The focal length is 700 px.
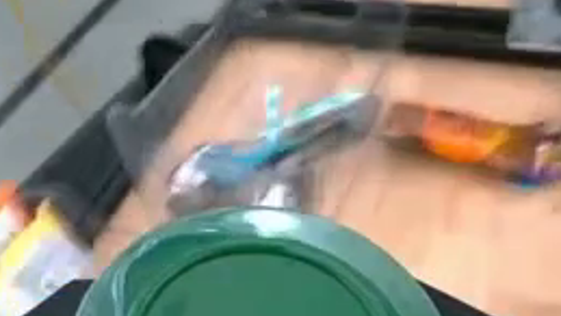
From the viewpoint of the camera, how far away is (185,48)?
721 mm

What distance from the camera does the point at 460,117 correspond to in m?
0.61

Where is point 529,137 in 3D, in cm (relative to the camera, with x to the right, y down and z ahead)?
(19.6, -1.6, 60.1)

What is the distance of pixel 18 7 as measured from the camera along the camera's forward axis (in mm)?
2648

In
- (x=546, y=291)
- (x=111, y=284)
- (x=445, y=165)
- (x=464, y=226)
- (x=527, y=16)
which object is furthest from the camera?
(x=527, y=16)

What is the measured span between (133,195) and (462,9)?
39.8 centimetres

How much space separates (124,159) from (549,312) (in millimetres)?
354

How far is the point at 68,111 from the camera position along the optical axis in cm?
208.7

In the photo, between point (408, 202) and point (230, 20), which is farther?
point (230, 20)

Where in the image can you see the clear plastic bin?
(312, 85)

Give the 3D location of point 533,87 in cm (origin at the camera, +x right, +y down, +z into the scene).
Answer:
(22.4, -6.3, 68.0)

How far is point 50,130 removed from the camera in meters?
2.02

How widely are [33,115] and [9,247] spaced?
5.902 feet

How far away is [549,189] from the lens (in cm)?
58.3

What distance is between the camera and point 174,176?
60.5 centimetres

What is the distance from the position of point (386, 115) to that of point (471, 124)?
7.0 centimetres

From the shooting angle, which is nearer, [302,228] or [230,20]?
[302,228]

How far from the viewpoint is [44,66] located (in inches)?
91.00
